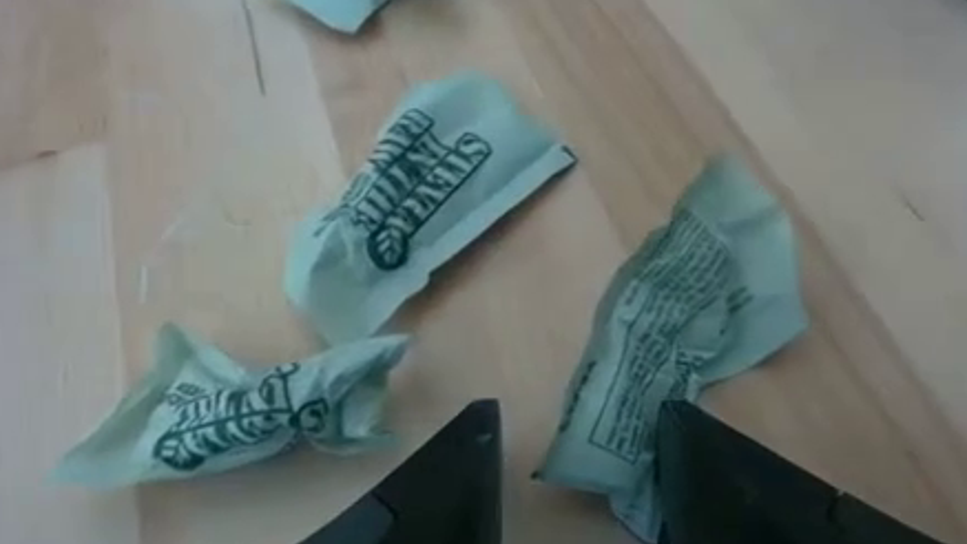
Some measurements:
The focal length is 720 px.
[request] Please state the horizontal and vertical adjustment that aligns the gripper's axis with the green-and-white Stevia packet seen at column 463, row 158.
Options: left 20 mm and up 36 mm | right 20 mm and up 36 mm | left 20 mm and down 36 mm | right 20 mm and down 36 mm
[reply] left 20 mm and up 36 mm
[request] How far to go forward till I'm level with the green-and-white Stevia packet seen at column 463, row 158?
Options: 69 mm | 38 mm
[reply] 38 mm
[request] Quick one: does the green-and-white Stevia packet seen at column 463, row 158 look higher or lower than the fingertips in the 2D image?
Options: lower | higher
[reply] higher
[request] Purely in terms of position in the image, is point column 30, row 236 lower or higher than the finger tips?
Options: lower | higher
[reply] higher
